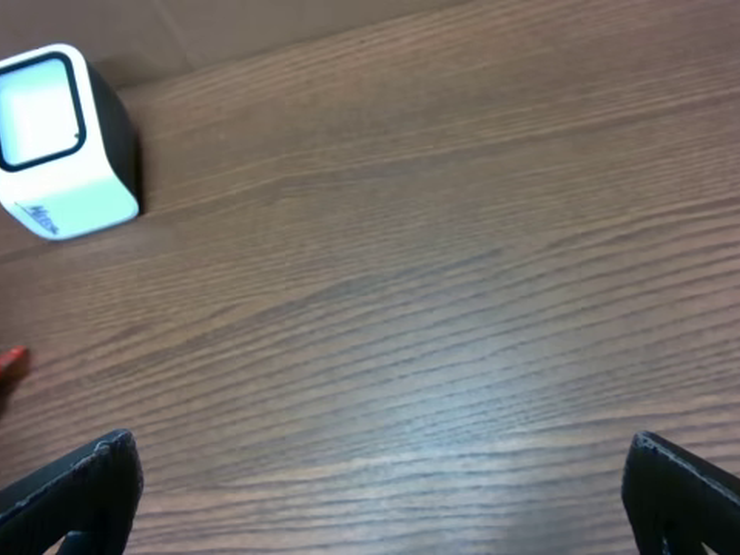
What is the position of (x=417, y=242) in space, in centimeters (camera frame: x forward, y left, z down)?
(36.0, -3.4, -2.5)

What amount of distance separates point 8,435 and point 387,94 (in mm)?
386

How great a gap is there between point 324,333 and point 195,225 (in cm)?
14.7

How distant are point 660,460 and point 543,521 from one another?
8.76 inches

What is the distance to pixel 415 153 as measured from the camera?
0.39 metres

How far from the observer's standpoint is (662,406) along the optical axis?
28.6 centimetres

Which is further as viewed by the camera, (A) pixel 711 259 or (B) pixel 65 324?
(B) pixel 65 324

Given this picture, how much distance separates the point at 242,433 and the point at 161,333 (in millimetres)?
102

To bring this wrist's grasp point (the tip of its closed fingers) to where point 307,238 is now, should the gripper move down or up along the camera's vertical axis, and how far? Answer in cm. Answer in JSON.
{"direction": "up", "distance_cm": 6.4}

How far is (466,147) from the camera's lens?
0.39 metres

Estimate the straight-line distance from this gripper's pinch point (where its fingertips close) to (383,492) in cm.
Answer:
21.9

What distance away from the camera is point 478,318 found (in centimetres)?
32.8

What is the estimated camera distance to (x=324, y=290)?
1.171 ft

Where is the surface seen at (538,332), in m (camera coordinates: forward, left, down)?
(0.317, -0.108, 0.035)

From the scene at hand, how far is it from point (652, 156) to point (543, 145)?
0.252 ft

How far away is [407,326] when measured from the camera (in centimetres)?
33.5

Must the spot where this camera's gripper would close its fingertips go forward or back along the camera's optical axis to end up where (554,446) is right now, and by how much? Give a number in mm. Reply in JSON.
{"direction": "forward", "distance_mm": 192}

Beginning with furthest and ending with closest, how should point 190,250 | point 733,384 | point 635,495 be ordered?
point 190,250 → point 733,384 → point 635,495

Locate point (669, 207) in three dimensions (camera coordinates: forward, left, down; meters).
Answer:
(0.337, -0.206, -0.048)

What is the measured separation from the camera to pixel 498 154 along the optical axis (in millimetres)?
380

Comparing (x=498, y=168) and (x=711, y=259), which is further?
(x=498, y=168)

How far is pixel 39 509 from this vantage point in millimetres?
70

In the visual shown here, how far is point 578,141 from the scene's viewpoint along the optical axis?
1.221 ft

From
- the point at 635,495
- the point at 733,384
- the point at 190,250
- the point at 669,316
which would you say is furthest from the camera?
the point at 190,250

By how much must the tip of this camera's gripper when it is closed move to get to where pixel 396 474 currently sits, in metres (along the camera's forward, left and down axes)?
(0.202, -0.015, 0.082)

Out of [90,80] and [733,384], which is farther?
[90,80]

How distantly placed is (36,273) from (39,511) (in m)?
0.41
